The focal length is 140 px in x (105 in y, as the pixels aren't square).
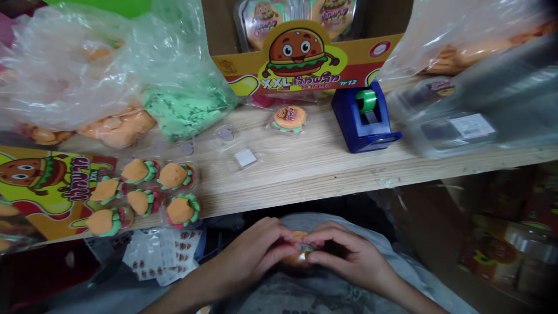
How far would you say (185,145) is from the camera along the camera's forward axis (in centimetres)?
32.4

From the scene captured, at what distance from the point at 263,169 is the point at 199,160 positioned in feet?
0.51

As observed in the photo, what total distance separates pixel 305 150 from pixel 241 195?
176 millimetres

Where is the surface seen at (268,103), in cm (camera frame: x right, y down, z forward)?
(-3.1, -15.5, 30.6)

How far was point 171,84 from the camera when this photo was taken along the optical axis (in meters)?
0.26

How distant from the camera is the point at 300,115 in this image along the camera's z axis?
24.8cm

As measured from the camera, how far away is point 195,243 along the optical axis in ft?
1.80

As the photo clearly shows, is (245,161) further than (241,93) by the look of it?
Yes

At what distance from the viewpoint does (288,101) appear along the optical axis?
11.93 inches

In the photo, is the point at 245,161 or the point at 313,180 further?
the point at 245,161

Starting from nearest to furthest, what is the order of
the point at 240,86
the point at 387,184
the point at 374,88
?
the point at 240,86 < the point at 374,88 < the point at 387,184

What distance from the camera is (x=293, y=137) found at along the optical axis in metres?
0.29

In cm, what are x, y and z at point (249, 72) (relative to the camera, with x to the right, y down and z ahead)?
(-3.9, -13.5, 16.6)

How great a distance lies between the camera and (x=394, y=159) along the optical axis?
24.3cm

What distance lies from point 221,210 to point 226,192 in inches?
1.75

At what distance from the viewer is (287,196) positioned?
0.848 ft

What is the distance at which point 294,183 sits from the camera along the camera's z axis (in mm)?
262

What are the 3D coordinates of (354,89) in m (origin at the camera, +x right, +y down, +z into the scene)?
(0.115, -0.141, 0.219)

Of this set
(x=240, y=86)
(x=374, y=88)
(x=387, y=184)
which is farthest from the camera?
(x=387, y=184)

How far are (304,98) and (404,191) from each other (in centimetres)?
65.1

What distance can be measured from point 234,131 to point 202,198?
0.21m

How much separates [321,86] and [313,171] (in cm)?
18.3
